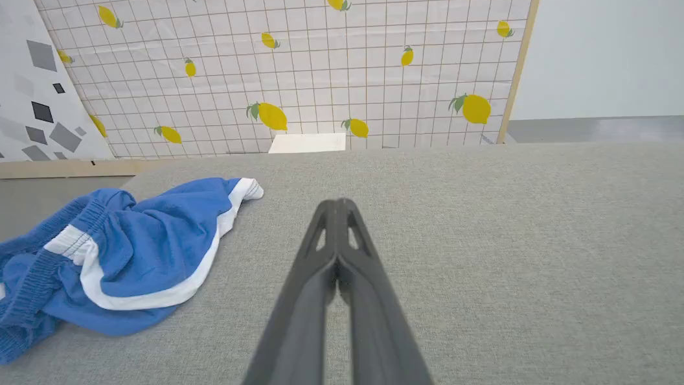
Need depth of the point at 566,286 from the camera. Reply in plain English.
The scene depth at the point at 566,286 is 24.7 cm.
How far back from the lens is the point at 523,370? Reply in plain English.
From the viewpoint of this photo, the point at 523,370 is 20.3 cm away.
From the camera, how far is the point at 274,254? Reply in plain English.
Along the camera's viewing axis, the point at 274,254 is 28.8 cm out.
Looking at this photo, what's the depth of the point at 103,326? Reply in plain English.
The scene depth at the point at 103,326 is 21.8 cm.
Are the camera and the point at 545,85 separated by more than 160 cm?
nope
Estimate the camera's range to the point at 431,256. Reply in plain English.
The z-distance from the camera to the point at 431,256 is 27.6 cm.
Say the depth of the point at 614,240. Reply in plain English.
The point at 614,240 sits 28.0 cm from the camera.
